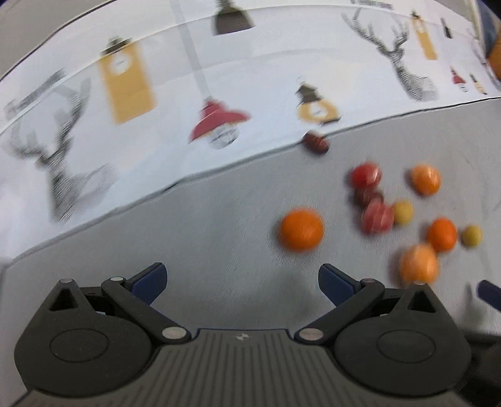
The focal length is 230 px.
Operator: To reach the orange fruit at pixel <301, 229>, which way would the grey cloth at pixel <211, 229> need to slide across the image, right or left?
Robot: right
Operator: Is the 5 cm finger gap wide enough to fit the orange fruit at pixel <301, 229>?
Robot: Yes.
